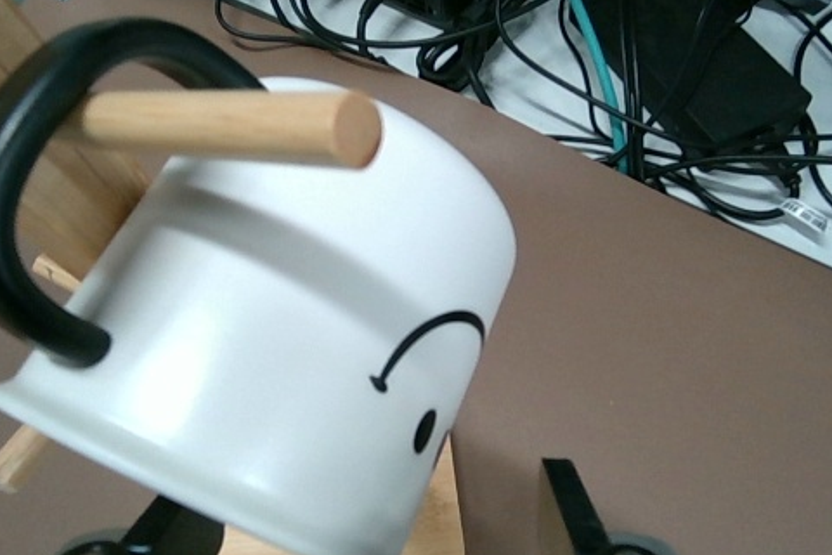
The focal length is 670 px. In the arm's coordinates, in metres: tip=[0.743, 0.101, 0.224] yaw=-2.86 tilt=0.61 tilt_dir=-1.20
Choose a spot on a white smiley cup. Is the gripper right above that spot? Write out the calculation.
White smiley cup: pixel (297, 351)
Going straight down, the gripper lands at: (379, 506)
Offset right in the picture: about -0.007 m
Offset up in the picture: about 0.018 m
Picture right, in the arm's axes = (cos(yaw), sin(yaw)) = (cos(-2.86), sin(-2.86)) = (-0.961, -0.278)
Picture up, in the arm's axes = (-sin(yaw), cos(yaw)) = (0.278, -0.961)
Move = offset right * picture right + offset up * picture up = -0.007 * (-0.961, -0.278) + 0.018 * (0.278, -0.961) = (0.012, -0.015) m
New position = tip + move = (0.743, 0.101) + (0.012, -0.015) = (0.755, 0.086) m
Length of the move = sqrt(0.012^2 + (-0.015)^2) = 0.019 m
Lined up (within 0.02 m)? 0.019 < 0.02, so yes
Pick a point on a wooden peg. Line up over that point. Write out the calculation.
Wooden peg: pixel (234, 124)
Going straight down, the gripper lands at: (379, 506)
Offset right in the picture: about -0.006 m
Offset up in the picture: about 0.033 m
Picture right, in the arm's axes = (cos(yaw), sin(yaw)) = (cos(-2.86), sin(-2.86)) = (-0.961, -0.278)
Picture up, in the arm's axes = (-sin(yaw), cos(yaw)) = (0.278, -0.961)
Move = offset right * picture right + offset up * picture up = -0.006 * (-0.961, -0.278) + 0.033 * (0.278, -0.961) = (0.015, -0.030) m
New position = tip + move = (0.743, 0.101) + (0.015, -0.030) = (0.758, 0.071) m
Length of the move = sqrt(0.015^2 + (-0.030)^2) = 0.034 m
Lined up already (within 0.02 m)? 0.034 >= 0.02, so no
